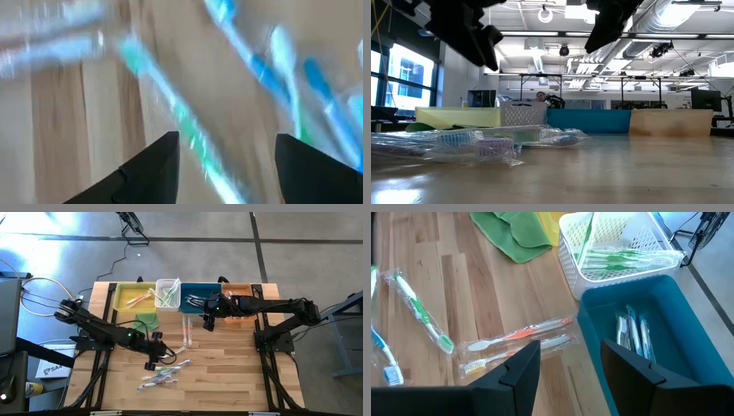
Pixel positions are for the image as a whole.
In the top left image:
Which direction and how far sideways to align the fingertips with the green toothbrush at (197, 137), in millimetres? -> left: 13 millimetres
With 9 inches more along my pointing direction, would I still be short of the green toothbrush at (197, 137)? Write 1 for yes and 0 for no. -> 0
